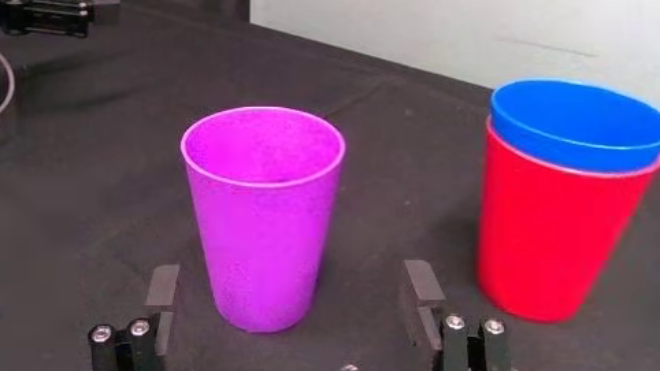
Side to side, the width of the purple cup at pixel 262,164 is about 2.1 inches.
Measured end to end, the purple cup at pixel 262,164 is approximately 3.7 inches.
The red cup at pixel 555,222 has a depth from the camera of 8.0 inches.
